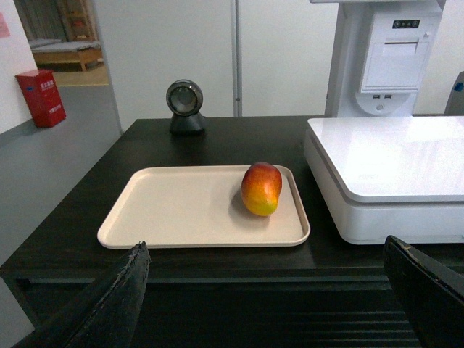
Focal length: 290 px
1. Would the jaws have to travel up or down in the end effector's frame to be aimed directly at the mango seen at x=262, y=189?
Down.
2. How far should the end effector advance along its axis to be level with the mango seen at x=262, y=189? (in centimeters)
28.7 centimeters forward.
